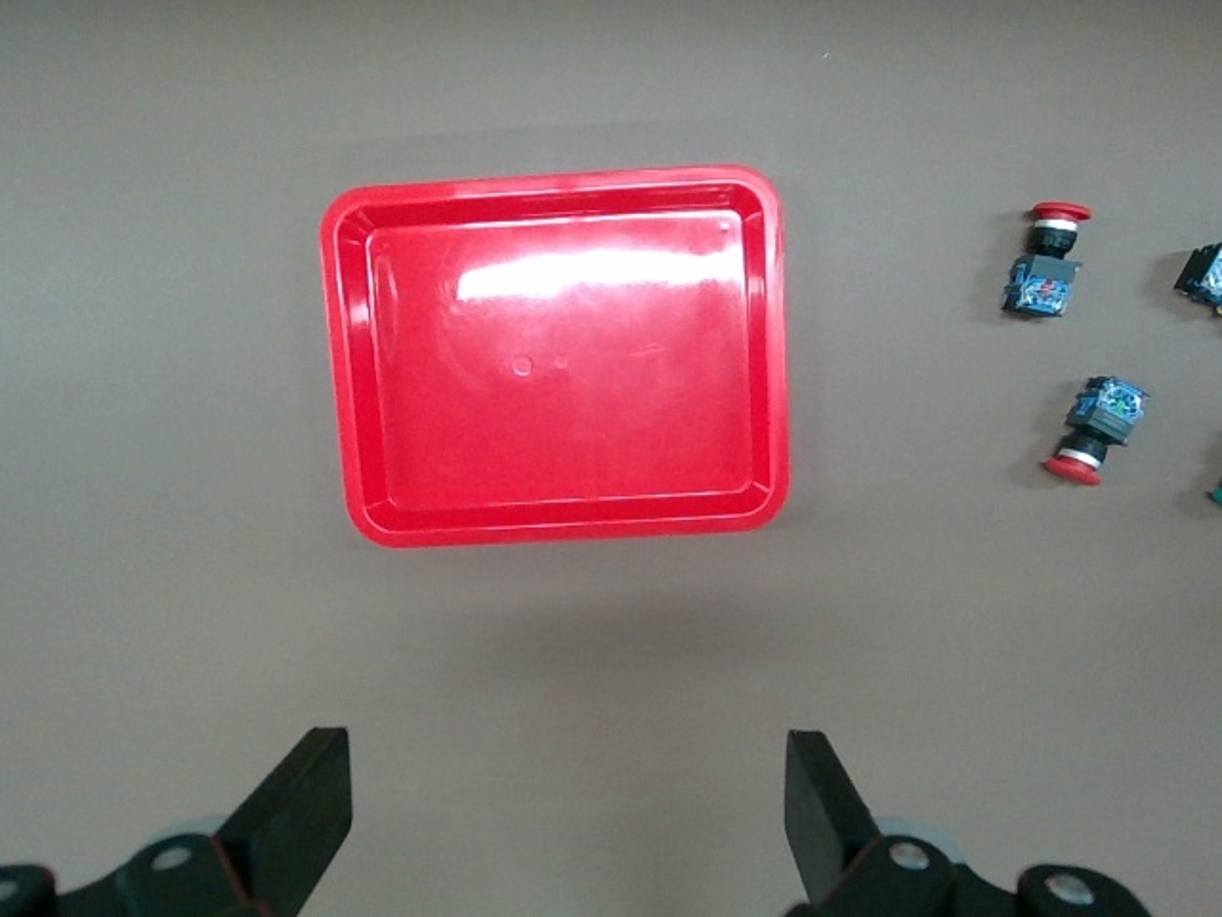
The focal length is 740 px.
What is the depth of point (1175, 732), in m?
0.603
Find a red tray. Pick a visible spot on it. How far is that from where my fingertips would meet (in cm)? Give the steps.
Where the fingertips would meet: at (570, 746), depth ~ 16.4 cm
Red tray: at (558, 344), depth ~ 56.6 cm
Ahead = object depth - fingertip depth = 56.6 - 16.4 = 40.2 cm
Right of the fingertips ~ -3.4 cm
Down from the fingertips ~ -15.5 cm
Total distance = sqrt(ahead**2 + right**2 + down**2) = sqrt(40.2**2 + (-3.4)**2 + (-15.5)**2) = 43.2 cm
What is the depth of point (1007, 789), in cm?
61.0
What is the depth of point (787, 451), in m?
0.547
